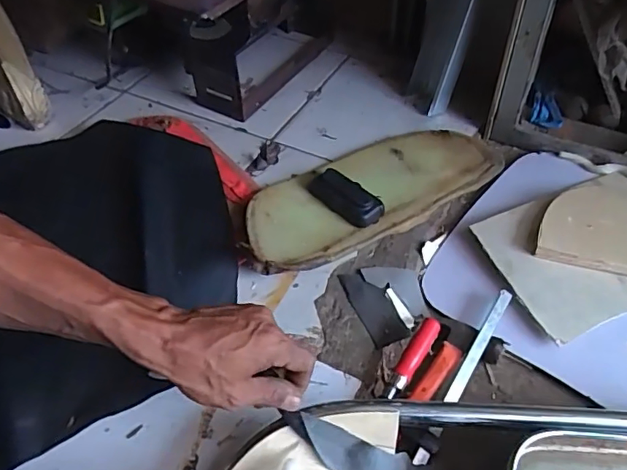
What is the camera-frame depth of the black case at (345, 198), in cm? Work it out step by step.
Edges: (314, 175), (378, 221)
Real span across the view ≈ 10.9 cm
Apparent span = √((378 − 314)² + (221 − 175)²) = 79 px
Focal length ≈ 510 px
Distance = focal length × real span / apparent span = 510 × 10.9 / 79 = 70.4 cm
